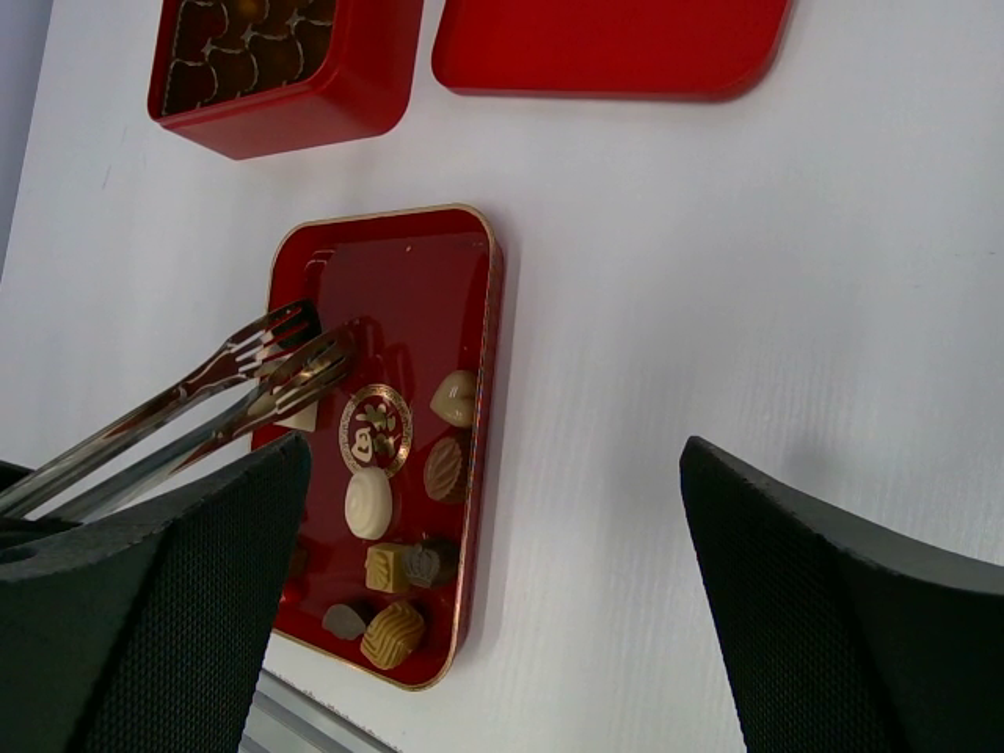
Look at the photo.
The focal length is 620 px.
Is the white chocolate at pixel [367, 494]'s width under 3.9 centimetres?
[A] No
[B] Yes
B

Along the viewing direction, how far away is the white chocolate at pixel [367, 494]?
[A] 16.7 centimetres
[B] 64.6 centimetres
[C] 32.9 centimetres
C

length the white chocolate at pixel [367, 494] please
[A] 27.1 centimetres
[B] 14.0 centimetres
[C] 3.7 centimetres
[D] 7.2 centimetres
C

I'd like the distance from the camera to the red rectangular tray at pixel [356, 94].
[A] 33.7 centimetres
[B] 16.4 centimetres
[C] 69.2 centimetres
A

